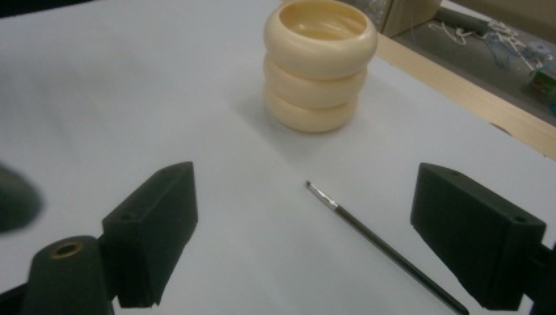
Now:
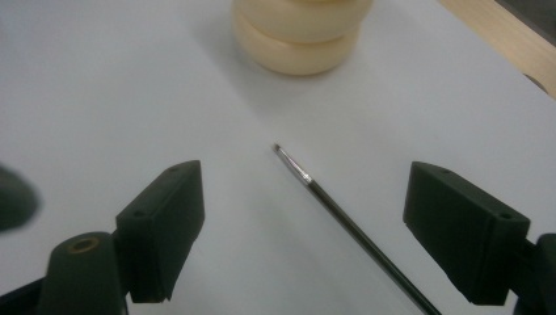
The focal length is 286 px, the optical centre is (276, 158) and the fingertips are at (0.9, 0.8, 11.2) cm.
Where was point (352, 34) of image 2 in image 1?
[353, 101]
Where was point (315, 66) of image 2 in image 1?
[329, 124]
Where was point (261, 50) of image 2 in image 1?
[288, 115]
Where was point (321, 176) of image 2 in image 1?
[344, 202]
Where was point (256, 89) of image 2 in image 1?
[285, 144]
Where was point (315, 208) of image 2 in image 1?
[343, 227]
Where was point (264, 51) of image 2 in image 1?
[290, 116]
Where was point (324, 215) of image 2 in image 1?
[351, 231]
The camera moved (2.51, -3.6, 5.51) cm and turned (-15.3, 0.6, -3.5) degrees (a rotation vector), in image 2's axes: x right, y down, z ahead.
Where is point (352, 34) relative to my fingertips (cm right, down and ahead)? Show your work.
In image 1: (353, 101)
Lens distortion: small
Without the rotation = (353, 101) rotated by (15.3, -0.6, 3.5) degrees = (363, 21)
Disparity in y = 21 - 34 = -13 px
Pixels from centre = 21 - 158 = -137 px
Depth = (focal length * move down - pixels from centre * move ahead) / disparity = (286 * (-3.6) - (-137) * 5.51) / (-13) = (-1029.6 - (-754.87)) / (-13) = -274.73 / (-13) = 21.1 cm
Right of the camera = (x - centre x) * depth / focal length = (352 - 276) * 21.1 / 286 = 5.6 cm
Down from the camera = (y - centre y) * depth / focal length = (34 - 158) * 21.1 / 286 = -9.1 cm
From the fingertips = (right, down, depth) - fingertips = (5.6, -9.1, 21.1) - (0.9, 0.8, 11.2) = (4.7, -9.9, 9.9) cm
Would the fingertips close on that exact spot? no
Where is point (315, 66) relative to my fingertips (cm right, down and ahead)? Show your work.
In image 1: (329, 124)
Lens distortion: small
Without the rotation = (329, 124) rotated by (15.3, -0.6, 3.5) degrees = (334, 46)
Disparity in y = 46 - 66 = -20 px
Pixels from centre = 46 - 158 = -112 px
Depth = (focal length * move down - pixels from centre * move ahead) / disparity = (286 * (-3.6) - (-112) * 5.51) / (-20) = (-1029.6 - (-617.12)) / (-20) = -412.48 / (-20) = 20.6 cm
Right of the camera = (x - centre x) * depth / focal length = (315 - 276) * 20.6 / 286 = 2.8 cm
Down from the camera = (y - centre y) * depth / focal length = (66 - 158) * 20.6 / 286 = -6.6 cm
From the fingertips = (right, down, depth) - fingertips = (2.8, -6.6, 20.6) - (0.9, 0.8, 11.2) = (1.9, -7.4, 9.4) cm
Would the fingertips close on that exact spot? no
